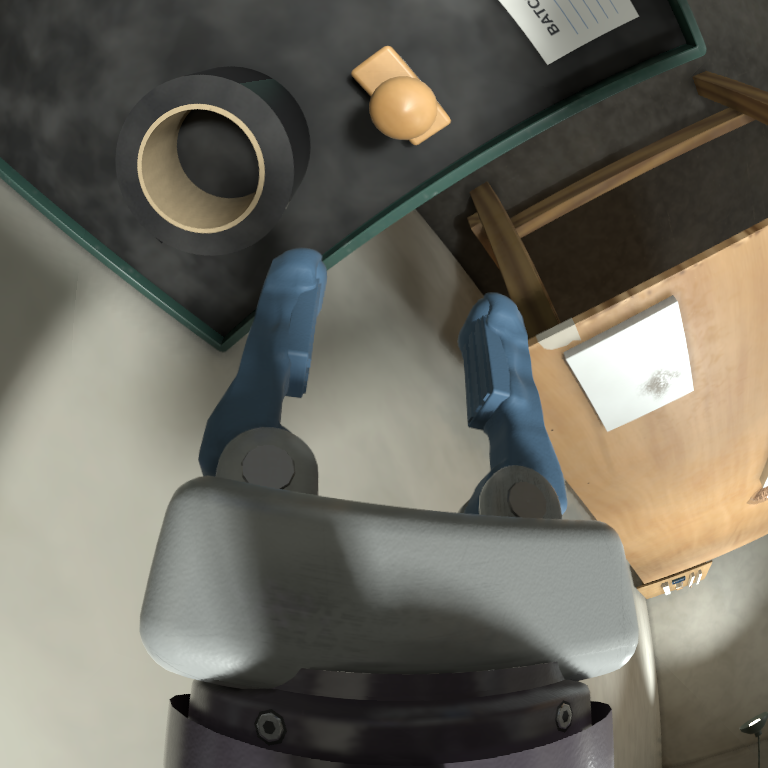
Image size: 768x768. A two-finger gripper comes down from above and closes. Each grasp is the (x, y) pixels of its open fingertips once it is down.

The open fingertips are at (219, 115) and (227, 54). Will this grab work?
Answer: Yes

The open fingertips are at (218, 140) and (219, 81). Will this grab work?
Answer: No

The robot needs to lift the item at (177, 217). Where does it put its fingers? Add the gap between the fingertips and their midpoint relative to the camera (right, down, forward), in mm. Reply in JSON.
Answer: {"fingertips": [[155, 79], [194, 128]], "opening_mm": 44, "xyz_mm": [-126, -170, 175]}

